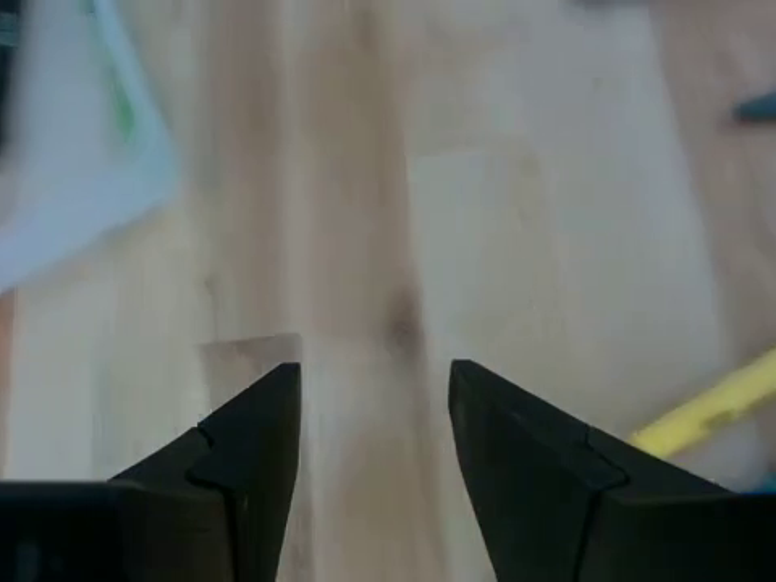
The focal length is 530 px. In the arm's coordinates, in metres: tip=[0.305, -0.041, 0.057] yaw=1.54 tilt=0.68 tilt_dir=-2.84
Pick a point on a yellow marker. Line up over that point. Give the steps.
Yellow marker: at (739, 393)
Where the gripper would land: (413, 410)
Gap right in the image ≈ 0.090 m
Gap up in the image ≈ 0.003 m
Image right, in the arm's axes = (cos(yaw), sin(yaw)) = (cos(1.54), sin(1.54)) = (0.031, 1.000)
Image up, in the arm's axes = (-sin(yaw), cos(yaw)) = (-1.000, 0.031)
Move = gap right * image right + gap up * image up = 0.090 * (0.031, 1.000) + 0.003 * (-1.000, 0.031) = (0.000, 0.090) m
Goal = tip + move = (0.305, -0.041) + (0.000, 0.090) = (0.305, 0.049) m
Length of the move = sqrt(0.000^2 + 0.090^2) = 0.090 m
Lined up before the move (within 0.02 m)? 0.090 >= 0.02, so no
